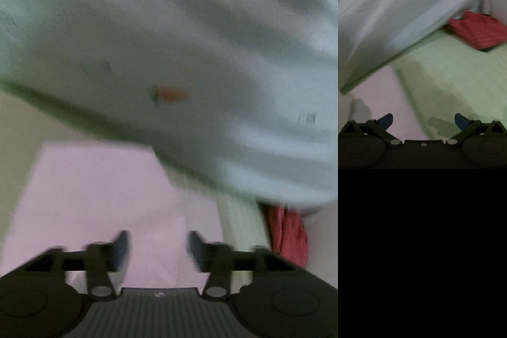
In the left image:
Prompt: How far is the surface at (269,98) from where the picture was taken, in centimetres? Just the number.
Response: 32.0

Prompt: Distance from camera to the large pale blue-white cloth seen at (185,65): does it exceed 10 centimetres?
Response: yes

Prompt: Please determine how far apart the surface at (102,205) and the large pale blue-white cloth seen at (185,65) are. Report lengths in centimetres. Just the number.
Response: 25.0

Prompt: What's the camera depth reading for the surface at (146,131), in centimetres? Just the number.
Response: 39.3

Prompt: What depth would a depth sensor at the camera report for the surface at (102,205), in centimetres? Just the number.
Response: 27.5

Prompt: Give me the depth of the surface at (62,145). Report lengths in centimetres. Just the number.
Response: 30.1

Prompt: Pick the farther one: the surface at (256,142) or the surface at (116,90).
Response: surface at (256,142)

Prompt: Along the viewing direction, how far away is the surface at (97,275), in centimetres? Just the number.
Response: 6.5

